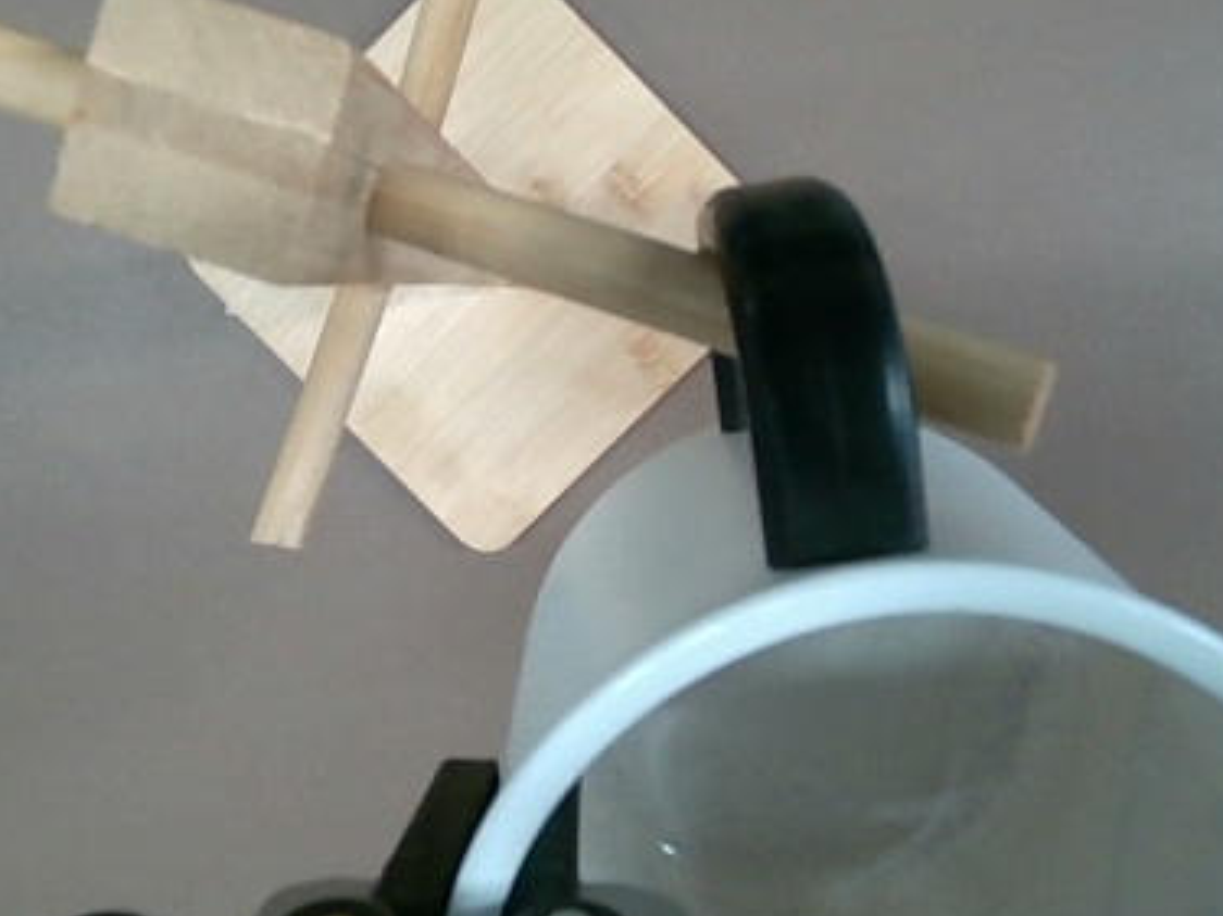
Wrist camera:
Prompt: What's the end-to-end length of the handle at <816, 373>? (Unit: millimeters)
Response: 39 mm, roughly.

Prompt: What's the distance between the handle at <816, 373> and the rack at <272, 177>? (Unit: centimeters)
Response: It's about 6.0 cm.

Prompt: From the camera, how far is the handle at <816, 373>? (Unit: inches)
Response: Estimated at 4.7 in.

